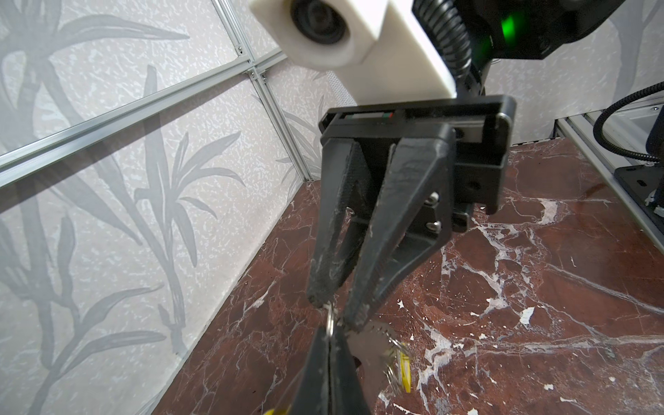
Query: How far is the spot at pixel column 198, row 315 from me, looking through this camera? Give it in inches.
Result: That's 20.5 inches.
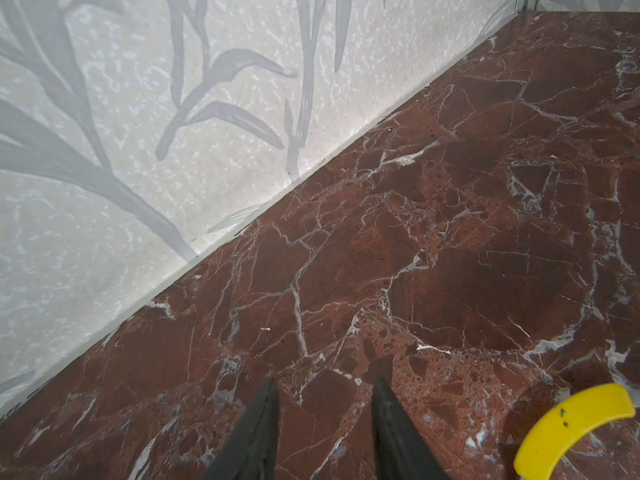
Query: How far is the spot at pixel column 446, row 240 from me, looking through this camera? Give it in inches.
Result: That's 11.4 inches.
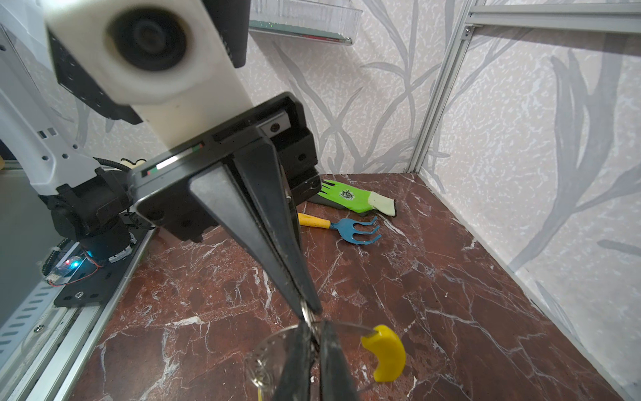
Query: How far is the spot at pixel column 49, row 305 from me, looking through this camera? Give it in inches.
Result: That's 13.3 inches.
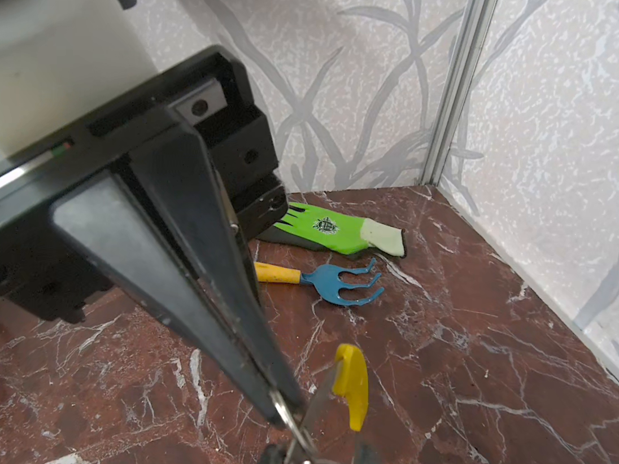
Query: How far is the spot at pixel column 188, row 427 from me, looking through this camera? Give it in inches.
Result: That's 14.0 inches.
